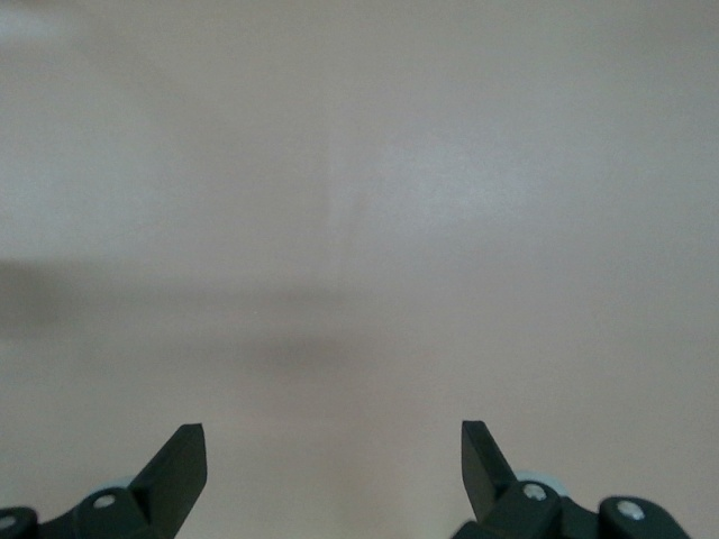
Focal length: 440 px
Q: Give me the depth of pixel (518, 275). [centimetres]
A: Pixel (518, 275) sits about 64.9cm away.
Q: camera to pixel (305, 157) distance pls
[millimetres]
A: 646mm or so.
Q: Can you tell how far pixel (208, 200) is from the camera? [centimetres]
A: Somewhere near 65.9cm.
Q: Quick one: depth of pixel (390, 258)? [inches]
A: It's roughly 25.8in from the lens.
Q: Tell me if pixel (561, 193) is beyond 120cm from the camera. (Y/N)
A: N.
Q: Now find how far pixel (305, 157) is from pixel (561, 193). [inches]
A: Around 15.0in.
